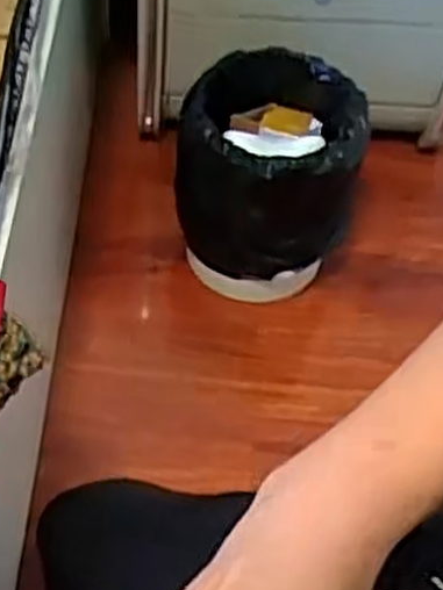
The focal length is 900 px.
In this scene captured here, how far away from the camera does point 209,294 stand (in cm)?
132.8

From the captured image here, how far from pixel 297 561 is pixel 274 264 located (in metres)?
1.000

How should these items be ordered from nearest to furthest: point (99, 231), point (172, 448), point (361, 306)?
point (172, 448) < point (361, 306) < point (99, 231)

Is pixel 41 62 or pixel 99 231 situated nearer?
pixel 41 62

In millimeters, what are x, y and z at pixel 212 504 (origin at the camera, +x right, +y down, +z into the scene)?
(-5, 145, 613)

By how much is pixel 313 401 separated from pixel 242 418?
0.327 feet

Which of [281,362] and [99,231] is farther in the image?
[99,231]

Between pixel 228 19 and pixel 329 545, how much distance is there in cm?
121.7

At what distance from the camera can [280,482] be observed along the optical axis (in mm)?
312

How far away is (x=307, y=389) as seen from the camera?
4.067 ft

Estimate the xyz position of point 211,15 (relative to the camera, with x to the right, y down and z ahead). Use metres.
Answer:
(-0.020, -0.401, 1.413)

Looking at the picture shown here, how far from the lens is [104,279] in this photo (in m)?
1.384

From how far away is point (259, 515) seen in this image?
0.304 metres

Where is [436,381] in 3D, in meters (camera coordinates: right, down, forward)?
(0.078, 0.032, 0.339)

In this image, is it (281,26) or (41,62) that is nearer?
(41,62)

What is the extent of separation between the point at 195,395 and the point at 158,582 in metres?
0.623

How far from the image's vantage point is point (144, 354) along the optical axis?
124.3 centimetres

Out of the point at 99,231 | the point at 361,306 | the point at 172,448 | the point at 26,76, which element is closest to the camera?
the point at 26,76

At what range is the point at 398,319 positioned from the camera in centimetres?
131.1

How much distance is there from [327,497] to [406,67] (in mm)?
1231

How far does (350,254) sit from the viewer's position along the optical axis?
1332 mm

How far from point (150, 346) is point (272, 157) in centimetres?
30.5

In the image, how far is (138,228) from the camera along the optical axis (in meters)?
1.487
